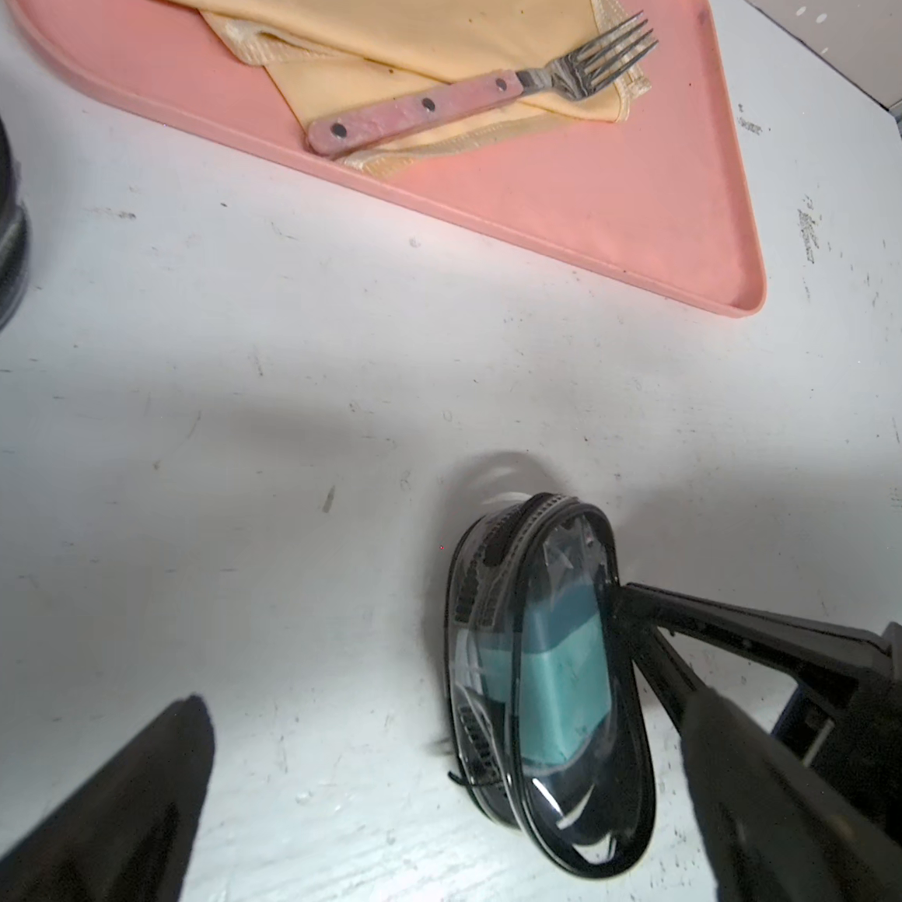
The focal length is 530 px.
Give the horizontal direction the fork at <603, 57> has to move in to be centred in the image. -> left
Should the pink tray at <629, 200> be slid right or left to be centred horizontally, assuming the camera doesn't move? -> left
